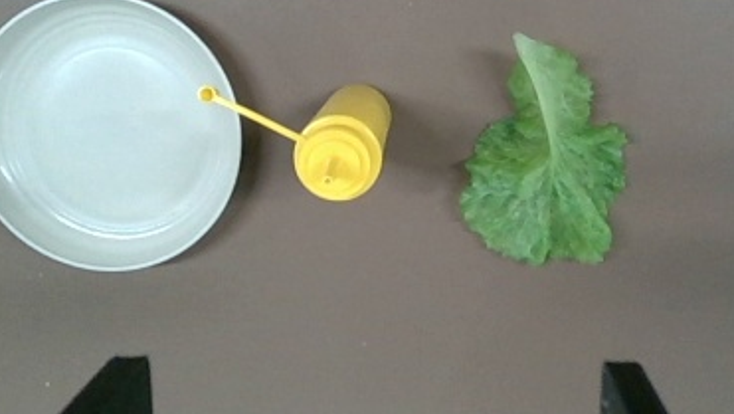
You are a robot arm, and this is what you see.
true width of the green lettuce leaf (centimetres) ... 11
the yellow squeeze bottle at pixel (341, 141)–the green lettuce leaf at pixel (547, 167) distance (centimetres) ... 18
more remote of the beige plate and the yellow squeeze bottle ... beige plate
